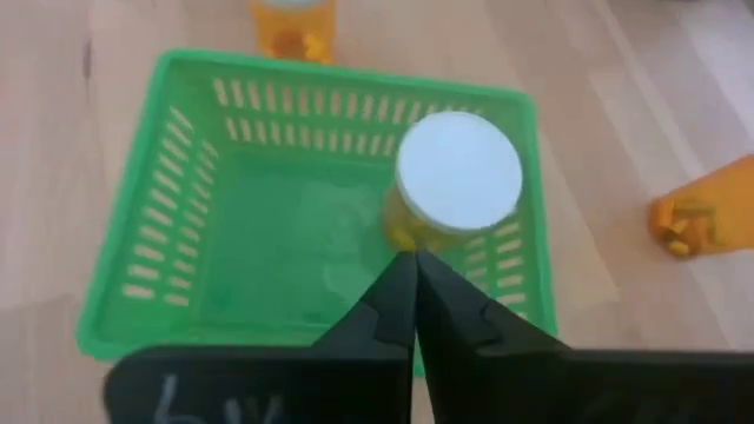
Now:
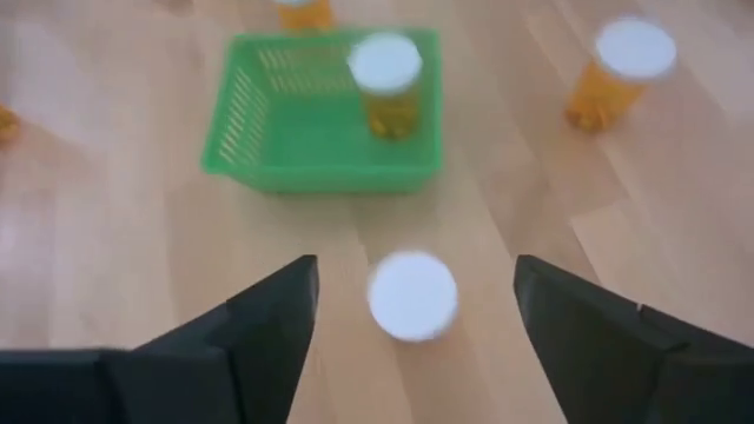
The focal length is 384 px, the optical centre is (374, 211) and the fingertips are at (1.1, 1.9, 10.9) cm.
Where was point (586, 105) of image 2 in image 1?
[680, 222]
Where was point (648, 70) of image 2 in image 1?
out of view
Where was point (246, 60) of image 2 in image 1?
[190, 91]
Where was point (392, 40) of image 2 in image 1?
[472, 124]
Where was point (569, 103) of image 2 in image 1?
[658, 214]
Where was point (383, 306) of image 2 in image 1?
out of view
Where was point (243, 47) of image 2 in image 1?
[187, 68]
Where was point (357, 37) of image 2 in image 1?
[395, 88]
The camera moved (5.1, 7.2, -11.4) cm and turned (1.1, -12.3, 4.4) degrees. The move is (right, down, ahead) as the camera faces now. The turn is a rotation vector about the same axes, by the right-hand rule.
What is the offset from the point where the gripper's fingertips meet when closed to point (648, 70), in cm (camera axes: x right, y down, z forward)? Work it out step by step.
In image 1: out of view, so can't triangulate
Estimated depth ~ 22.3 cm
Right of the camera ~ 16.1 cm
Down from the camera ~ -8.3 cm
From the fingertips = (right, down, depth) - fingertips = (16.1, -8.3, 22.3) - (1.1, 1.9, 10.9) = (15.0, -10.2, 11.4) cm
Between the fingers? no
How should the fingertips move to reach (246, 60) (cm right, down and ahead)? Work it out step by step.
In image 1: (190, 91)
Lens distortion: small
With the camera's turn undone = (190, 91) rotated by (-1.1, 12.3, -4.4) degrees = (276, 118)
Disparity in y = 118 - 60 = 58 px
Pixels from centre = 118 - 211 = -93 px
Depth = (focal length * move down - pixels from centre * move ahead) / disparity = (384 * 7.2 - (-93) * (-11.4)) / 58 = (2764.8 - 1060.2) / 58 = 1704.6 / 58 = 29.4 cm
Right of the camera = (x - centre x) * depth / focal length = (246 - 374) * 29.4 / 384 = -9.8 cm
Down from the camera = (y - centre y) * depth / focal length = (60 - 211) * 29.4 / 384 = -11.6 cm
From the fingertips = (right, down, depth) - fingertips = (-9.8, -11.6, 29.4) - (1.1, 1.9, 10.9) = (-10.9, -13.5, 18.5) cm
Between the fingers? no
